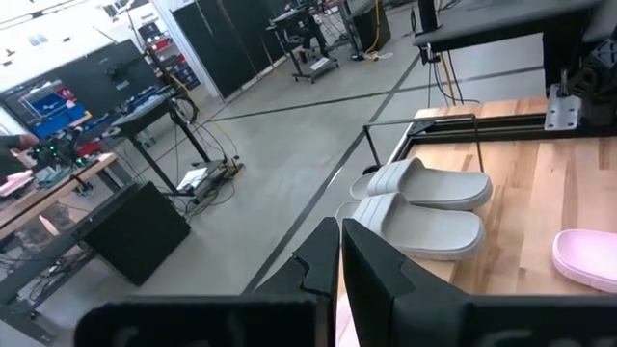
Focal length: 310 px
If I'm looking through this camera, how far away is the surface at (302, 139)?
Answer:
3.585 meters
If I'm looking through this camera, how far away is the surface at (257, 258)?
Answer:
2.269 meters
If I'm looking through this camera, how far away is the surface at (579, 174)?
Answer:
0.541 meters
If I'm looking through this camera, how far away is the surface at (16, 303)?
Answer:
2.435 meters
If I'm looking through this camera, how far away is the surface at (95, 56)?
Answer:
2.760 meters
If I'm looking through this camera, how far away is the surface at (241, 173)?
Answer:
3.512 meters
